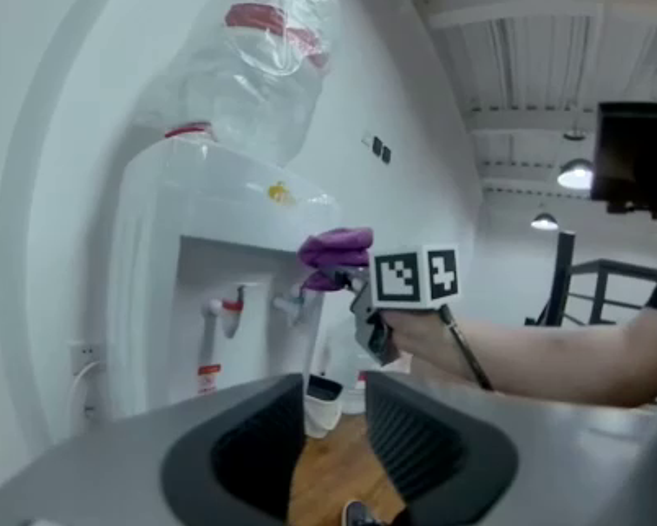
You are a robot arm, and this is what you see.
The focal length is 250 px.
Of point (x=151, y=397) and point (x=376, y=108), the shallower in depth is point (x=151, y=397).
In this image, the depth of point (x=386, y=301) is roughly 0.252 m.
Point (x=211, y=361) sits 0.296 m from the camera.
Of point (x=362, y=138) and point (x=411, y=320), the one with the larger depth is point (x=362, y=138).
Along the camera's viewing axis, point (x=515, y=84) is 2.138 m out.
